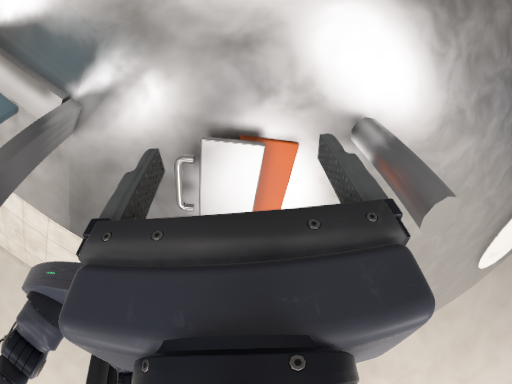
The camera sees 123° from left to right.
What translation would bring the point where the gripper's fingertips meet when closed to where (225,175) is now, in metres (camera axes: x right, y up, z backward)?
(-0.018, -0.012, -0.070)

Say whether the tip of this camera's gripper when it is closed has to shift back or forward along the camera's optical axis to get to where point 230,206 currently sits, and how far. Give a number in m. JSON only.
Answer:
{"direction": "forward", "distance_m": 0.095}

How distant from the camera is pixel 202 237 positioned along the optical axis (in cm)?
7.1

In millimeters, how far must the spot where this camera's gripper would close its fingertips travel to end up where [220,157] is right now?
61

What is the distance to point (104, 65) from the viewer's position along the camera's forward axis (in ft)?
0.55

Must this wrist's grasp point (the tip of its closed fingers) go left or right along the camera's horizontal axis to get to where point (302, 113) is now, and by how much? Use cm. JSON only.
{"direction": "right", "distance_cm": 5.6}

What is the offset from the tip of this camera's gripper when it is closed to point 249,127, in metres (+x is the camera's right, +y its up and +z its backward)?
(0.005, 0.034, -0.059)

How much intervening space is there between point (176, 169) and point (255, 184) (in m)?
0.08

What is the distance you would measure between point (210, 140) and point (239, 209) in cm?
8.6

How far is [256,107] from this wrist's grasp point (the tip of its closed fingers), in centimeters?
7.0

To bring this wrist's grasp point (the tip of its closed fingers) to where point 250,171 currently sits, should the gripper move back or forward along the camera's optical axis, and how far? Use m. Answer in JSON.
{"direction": "forward", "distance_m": 0.069}

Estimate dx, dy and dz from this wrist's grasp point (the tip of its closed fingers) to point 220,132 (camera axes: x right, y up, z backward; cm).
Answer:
(-2.2, 2.9, -6.1)

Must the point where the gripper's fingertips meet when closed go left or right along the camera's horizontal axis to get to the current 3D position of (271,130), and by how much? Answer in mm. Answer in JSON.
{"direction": "right", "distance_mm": 26}

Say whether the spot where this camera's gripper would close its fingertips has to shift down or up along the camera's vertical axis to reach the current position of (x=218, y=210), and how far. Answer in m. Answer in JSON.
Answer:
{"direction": "down", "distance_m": 0.048}

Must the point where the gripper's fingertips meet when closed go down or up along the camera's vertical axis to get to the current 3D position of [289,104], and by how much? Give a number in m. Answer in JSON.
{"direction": "up", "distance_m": 0.053}

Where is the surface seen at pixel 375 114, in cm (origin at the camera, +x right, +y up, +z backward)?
(12.4, 8.0, -21.6)

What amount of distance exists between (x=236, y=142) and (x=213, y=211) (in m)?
0.09

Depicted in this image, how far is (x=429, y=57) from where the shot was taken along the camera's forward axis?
17.4 cm

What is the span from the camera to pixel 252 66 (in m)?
0.18

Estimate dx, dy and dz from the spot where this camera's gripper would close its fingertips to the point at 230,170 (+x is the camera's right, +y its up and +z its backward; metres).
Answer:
(-0.013, -0.007, -0.067)
